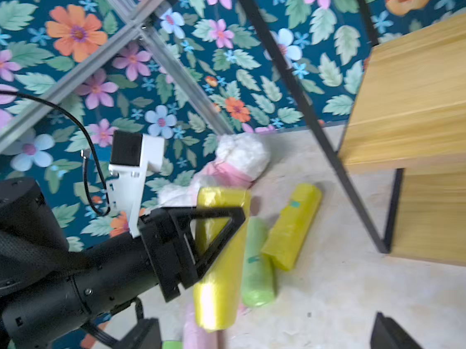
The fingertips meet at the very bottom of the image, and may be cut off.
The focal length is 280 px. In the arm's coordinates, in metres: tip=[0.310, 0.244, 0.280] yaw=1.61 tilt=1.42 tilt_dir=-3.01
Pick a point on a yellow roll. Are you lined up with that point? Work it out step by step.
Yellow roll: pixel (218, 275)
Spot straight below the gripper: below the image
Gap right in the image ≈ -0.099 m
Gap up in the image ≈ 0.106 m
Image right, in the arm's axes = (cos(yaw), sin(yaw)) = (cos(1.61), sin(1.61)) = (-0.039, 0.999)
Image up, in the arm's axes = (-sin(yaw), cos(yaw)) = (-0.999, -0.039)
Move = gap right × image right + gap up × image up = -0.099 × (-0.039, 0.999) + 0.106 × (-0.999, -0.039) = (-0.102, -0.103) m
New position = tip + move = (0.310, 0.244) + (-0.102, -0.103) = (0.208, 0.141) m
Distance to move = √((-0.102)² + (-0.103)²) = 0.145 m
Lined up (within 0.02 m)? 0.145 ≥ 0.02, so no
